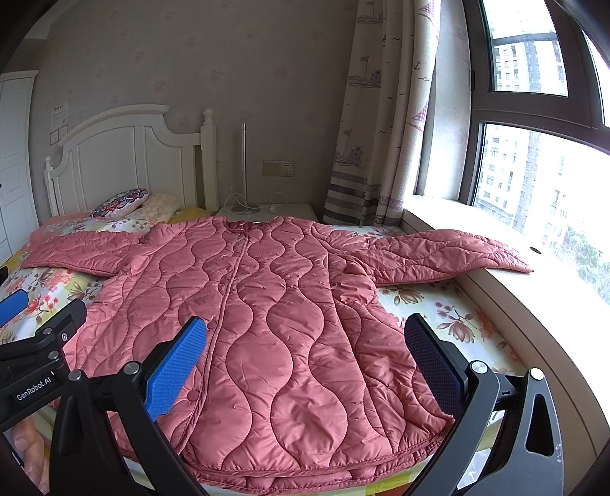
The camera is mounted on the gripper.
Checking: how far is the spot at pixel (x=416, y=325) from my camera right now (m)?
0.093 metres.
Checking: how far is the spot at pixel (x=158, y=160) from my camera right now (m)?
1.095 metres.
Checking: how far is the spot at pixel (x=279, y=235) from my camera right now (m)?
0.561 metres.
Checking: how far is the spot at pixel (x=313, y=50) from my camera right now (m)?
0.951 metres.
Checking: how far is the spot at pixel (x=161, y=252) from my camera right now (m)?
0.450 metres.
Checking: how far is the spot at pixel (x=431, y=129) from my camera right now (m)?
0.758 metres.
